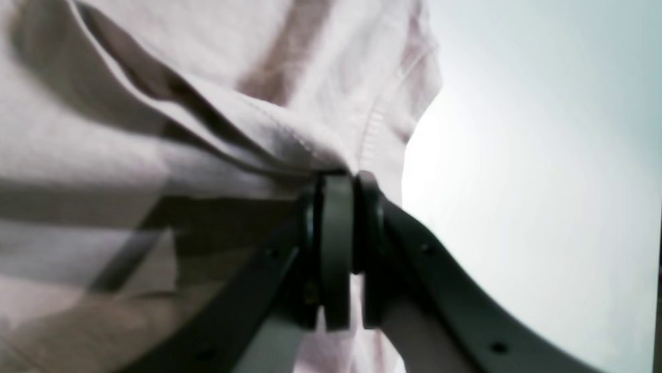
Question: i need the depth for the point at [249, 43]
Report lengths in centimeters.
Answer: I'd estimate 15.9 cm.

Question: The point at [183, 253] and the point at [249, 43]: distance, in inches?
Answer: Just about 3.5 in.

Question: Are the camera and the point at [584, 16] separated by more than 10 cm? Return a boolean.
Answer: true

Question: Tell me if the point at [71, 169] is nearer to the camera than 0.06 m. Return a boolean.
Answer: false

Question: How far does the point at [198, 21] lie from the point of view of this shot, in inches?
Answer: I'd estimate 5.9 in.

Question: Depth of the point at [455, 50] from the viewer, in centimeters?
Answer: Its depth is about 22.0 cm.

